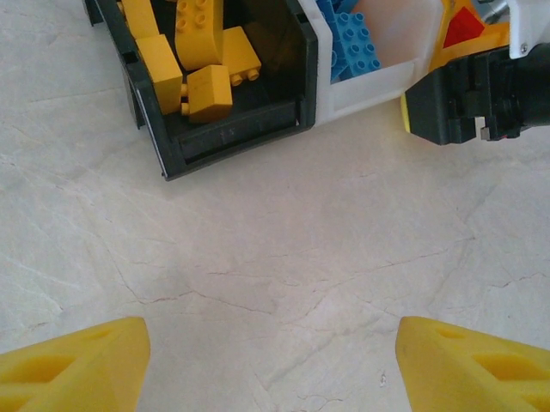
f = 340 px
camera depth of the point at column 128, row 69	17.7 centimetres
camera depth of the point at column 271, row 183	27.2 centimetres
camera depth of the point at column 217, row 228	25.1 centimetres
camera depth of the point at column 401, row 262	29.0 centimetres
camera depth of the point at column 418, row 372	8.1 centimetres
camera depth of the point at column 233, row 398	22.8 centimetres
